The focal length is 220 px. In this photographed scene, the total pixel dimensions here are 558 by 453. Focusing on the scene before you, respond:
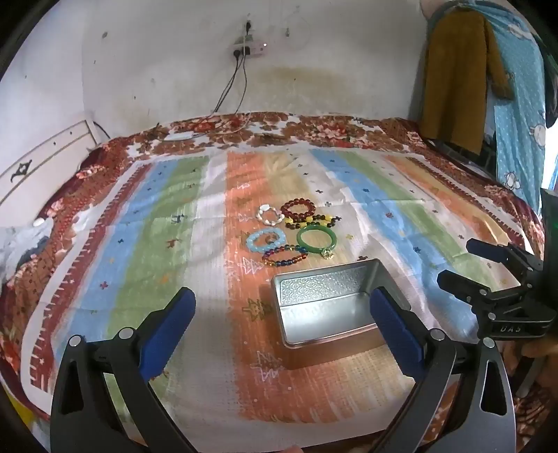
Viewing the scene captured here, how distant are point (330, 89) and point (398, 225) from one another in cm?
96.2

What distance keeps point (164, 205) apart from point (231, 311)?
1.111 ft

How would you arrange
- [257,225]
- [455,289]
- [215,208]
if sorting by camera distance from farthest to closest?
[215,208], [257,225], [455,289]

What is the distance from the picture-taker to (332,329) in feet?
0.82

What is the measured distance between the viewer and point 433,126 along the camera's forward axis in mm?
945

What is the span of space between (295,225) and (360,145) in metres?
0.71

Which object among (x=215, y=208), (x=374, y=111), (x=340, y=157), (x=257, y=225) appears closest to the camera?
(x=257, y=225)

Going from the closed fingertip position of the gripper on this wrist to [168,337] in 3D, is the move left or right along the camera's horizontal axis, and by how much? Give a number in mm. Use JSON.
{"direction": "left", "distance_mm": 50}

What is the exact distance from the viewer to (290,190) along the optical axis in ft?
1.75

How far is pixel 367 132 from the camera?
1012mm

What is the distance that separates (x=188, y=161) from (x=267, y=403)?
28.85 inches

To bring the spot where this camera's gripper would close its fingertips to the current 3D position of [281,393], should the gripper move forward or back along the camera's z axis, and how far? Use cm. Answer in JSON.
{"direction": "forward", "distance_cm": 4.9}

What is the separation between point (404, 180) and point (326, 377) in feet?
2.25

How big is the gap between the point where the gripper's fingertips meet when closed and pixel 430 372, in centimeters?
9.9

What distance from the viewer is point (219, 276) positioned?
311 mm

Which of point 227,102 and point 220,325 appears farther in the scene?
point 227,102

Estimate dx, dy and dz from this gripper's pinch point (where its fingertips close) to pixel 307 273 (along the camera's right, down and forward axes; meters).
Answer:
(0.028, 0.016, 0.115)

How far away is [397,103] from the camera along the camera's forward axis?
3.583 feet

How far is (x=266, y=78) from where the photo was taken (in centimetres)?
91.2

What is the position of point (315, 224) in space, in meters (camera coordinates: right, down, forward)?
(0.066, -0.011, 0.427)

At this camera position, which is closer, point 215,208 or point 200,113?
point 215,208

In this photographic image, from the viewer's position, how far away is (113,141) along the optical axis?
781mm

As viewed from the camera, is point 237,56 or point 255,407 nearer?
point 255,407

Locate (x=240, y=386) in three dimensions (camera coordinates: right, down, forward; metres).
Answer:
(-0.046, 0.168, 0.182)

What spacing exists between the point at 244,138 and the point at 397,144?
79.9 cm

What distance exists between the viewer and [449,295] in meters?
0.28

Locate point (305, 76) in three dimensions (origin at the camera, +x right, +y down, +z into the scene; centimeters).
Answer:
(12.2, -82.6, 93.6)
